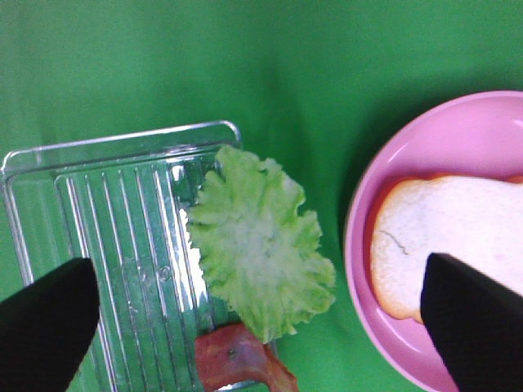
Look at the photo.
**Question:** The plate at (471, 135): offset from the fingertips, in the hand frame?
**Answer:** right: 14.6 centimetres; up: 0.2 centimetres; forward: 16.6 centimetres

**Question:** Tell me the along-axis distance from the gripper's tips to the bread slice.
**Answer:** roughly 13.5 centimetres

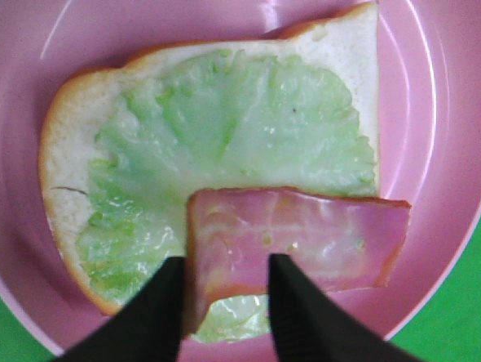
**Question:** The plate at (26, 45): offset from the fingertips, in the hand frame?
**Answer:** left: 6.1 centimetres; up: 6.6 centimetres; forward: 3.2 centimetres

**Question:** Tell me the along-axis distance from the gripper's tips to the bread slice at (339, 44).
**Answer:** roughly 5.8 centimetres

